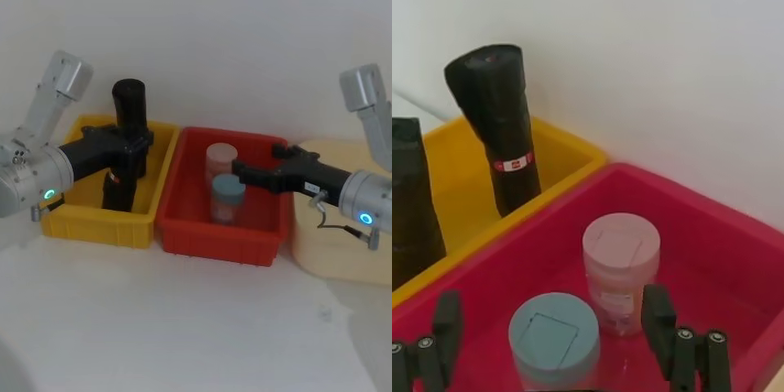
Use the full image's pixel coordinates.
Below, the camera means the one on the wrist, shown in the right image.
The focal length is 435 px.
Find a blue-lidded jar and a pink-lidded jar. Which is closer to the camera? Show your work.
Blue-lidded jar: pixel (554, 343), depth ~ 23.0 cm
Pink-lidded jar: pixel (621, 254), depth ~ 27.3 cm
Compare the depths: 23.0 < 27.3
Answer: blue-lidded jar
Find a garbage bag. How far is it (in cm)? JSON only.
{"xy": [402, 217], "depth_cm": 30.4}
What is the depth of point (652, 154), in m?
0.351
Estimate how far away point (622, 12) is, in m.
0.303
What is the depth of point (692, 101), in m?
0.297
